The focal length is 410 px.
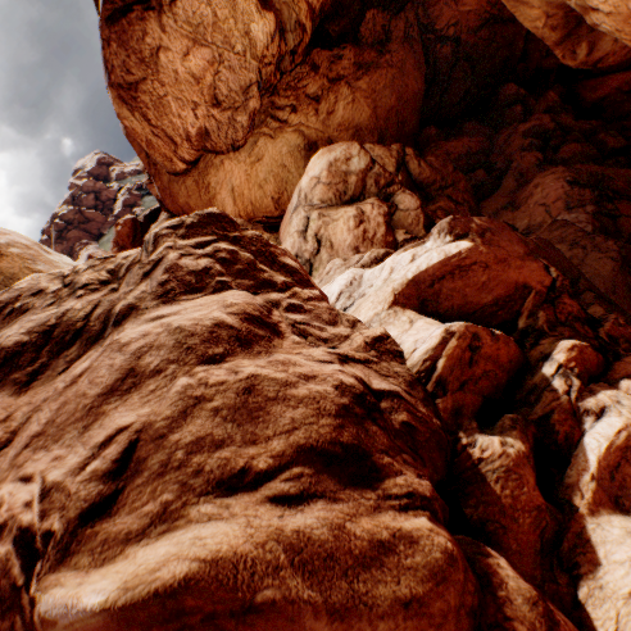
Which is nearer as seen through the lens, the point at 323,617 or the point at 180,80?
the point at 323,617

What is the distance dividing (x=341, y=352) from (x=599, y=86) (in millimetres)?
38765

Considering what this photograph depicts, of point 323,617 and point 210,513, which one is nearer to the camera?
point 323,617

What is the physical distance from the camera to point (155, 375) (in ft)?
30.4

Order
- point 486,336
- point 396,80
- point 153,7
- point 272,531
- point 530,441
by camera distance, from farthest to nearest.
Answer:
point 396,80 → point 153,7 → point 486,336 → point 530,441 → point 272,531

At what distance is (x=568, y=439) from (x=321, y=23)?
31.6m

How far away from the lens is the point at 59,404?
9.54 metres

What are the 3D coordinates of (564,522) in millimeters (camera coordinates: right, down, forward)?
(5604, 4639, 9264)

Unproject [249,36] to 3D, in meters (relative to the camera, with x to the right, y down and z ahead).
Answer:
(-3.86, -16.38, 23.75)

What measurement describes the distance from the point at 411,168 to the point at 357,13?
12214 mm

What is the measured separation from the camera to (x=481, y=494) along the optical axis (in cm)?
994

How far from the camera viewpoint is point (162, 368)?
30.7 ft

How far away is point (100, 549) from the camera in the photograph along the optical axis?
269 inches

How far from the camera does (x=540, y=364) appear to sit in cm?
1187

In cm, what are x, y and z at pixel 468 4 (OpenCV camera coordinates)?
(1114, -2259, 2916)

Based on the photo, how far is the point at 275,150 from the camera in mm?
30011

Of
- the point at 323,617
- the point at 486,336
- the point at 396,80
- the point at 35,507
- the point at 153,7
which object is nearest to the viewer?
the point at 323,617

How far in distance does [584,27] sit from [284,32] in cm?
1773

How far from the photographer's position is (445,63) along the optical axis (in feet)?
106

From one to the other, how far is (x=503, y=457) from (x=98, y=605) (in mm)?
8424

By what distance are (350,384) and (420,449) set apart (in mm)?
2172

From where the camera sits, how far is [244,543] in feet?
20.7

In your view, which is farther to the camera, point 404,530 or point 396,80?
point 396,80
